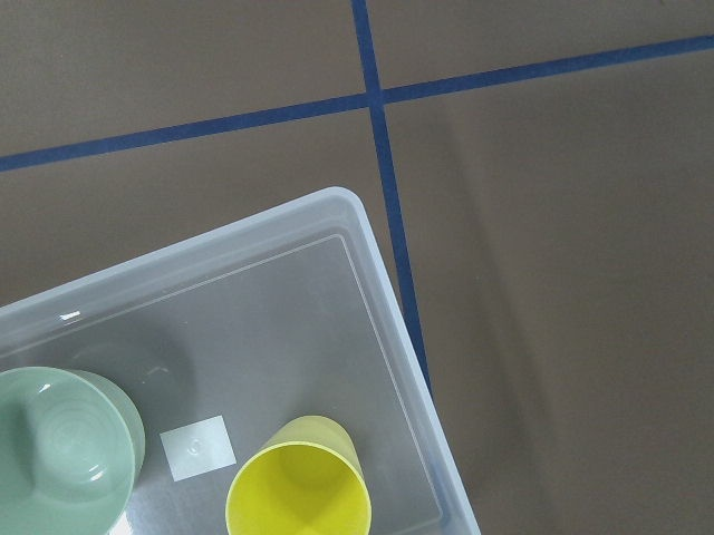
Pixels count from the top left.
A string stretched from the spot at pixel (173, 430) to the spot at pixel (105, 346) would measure 0.075 m.
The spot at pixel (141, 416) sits 0.357 m from the camera.
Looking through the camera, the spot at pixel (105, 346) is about 0.356 m away.
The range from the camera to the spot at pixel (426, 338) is 0.357 m.
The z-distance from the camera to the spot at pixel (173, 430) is 0.357 m.
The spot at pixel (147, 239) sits 0.355 m from the camera.
